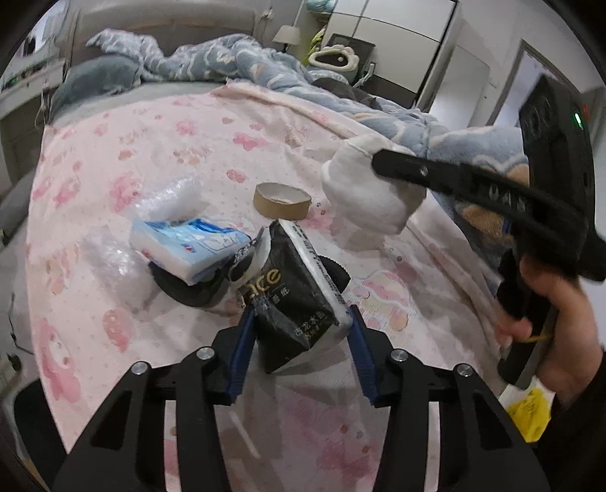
### Depth reading at the spot at (x=452, y=349)?
1) 7.4 cm
2) 15.6 cm
2) 15.6 cm

### How much distance separates the camera from the spot at (x=473, y=357)?
1) 56.0 cm
2) 8.1 cm
3) 15.4 cm
4) 29.4 cm
3) 15.4 cm

### How far does the spot at (x=411, y=207) lie from the point of view of this shot?
1) 26.2 cm
2) 14.7 cm
2) 14.7 cm

### Please tell me whether the spot at (x=210, y=252) or the spot at (x=153, y=106) is farther from the camera.
1) the spot at (x=210, y=252)
2) the spot at (x=153, y=106)
2) the spot at (x=153, y=106)

